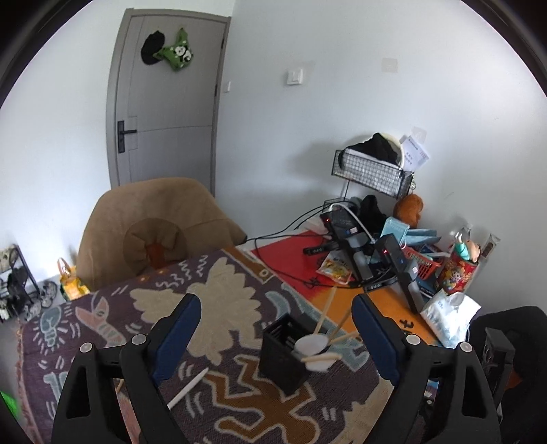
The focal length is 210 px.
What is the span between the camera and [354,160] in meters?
0.606

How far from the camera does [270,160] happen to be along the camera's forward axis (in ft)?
3.692

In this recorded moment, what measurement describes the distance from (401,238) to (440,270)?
0.701 feet

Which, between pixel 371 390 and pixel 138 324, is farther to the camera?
pixel 138 324

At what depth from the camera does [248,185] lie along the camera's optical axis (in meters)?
1.354

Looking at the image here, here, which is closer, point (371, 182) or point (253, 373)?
point (253, 373)

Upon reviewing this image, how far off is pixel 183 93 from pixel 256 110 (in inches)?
24.87

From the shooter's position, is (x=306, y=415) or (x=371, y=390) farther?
(x=371, y=390)

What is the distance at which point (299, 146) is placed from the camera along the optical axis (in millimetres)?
941

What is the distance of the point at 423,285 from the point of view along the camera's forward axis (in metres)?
0.520

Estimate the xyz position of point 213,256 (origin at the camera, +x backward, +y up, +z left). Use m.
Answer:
(-0.534, -0.050, 0.162)

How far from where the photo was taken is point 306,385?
0.901 ft

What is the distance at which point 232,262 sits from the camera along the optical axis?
1.726 feet

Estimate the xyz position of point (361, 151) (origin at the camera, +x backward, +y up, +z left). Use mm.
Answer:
(-581, 270, -271)

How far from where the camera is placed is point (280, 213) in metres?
1.186

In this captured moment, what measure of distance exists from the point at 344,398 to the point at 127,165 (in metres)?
1.657

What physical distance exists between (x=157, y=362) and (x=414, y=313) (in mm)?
554

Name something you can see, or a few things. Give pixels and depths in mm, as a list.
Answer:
- black utensil holder (285, 355): 218 mm
- patterned table (239, 293): 436 mm
